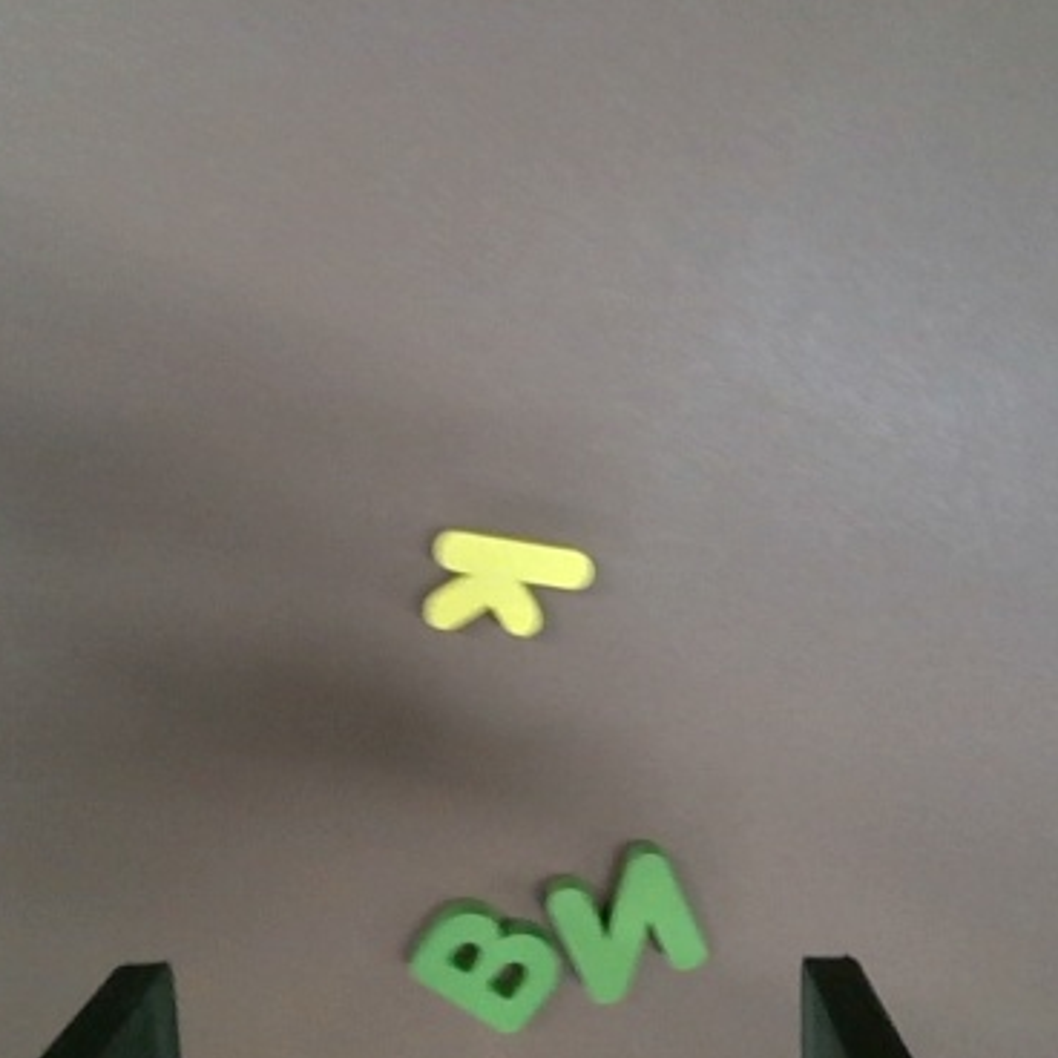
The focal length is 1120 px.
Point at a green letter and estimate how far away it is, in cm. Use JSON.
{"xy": [651, 904], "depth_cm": 25.9}
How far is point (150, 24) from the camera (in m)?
0.227
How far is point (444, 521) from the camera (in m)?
0.248
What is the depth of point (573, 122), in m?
0.234
